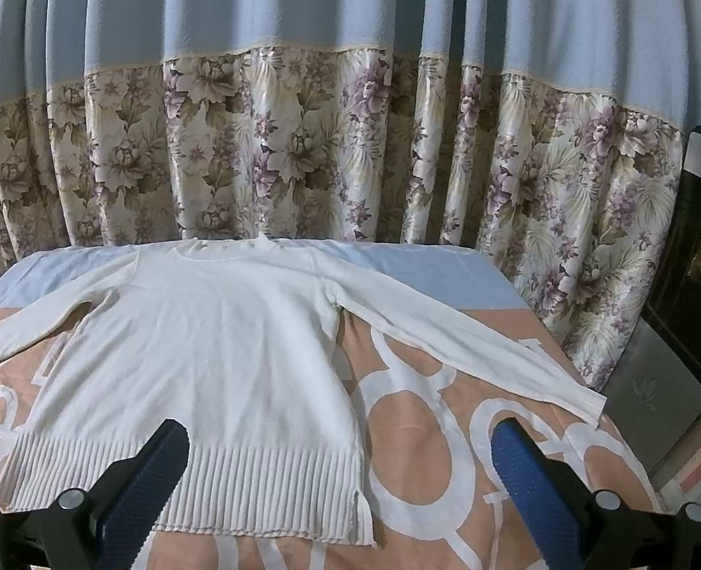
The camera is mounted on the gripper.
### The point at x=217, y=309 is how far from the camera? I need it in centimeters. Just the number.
48.5

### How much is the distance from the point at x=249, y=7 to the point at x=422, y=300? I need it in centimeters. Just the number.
73.1

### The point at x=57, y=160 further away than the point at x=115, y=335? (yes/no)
Yes.

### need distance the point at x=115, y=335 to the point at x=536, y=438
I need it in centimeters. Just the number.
52.4

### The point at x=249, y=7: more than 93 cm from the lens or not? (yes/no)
No.

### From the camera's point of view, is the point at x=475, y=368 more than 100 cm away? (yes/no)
No.

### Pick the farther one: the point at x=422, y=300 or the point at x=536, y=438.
point at x=422, y=300

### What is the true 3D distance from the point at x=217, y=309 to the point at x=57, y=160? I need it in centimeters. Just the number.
73.0

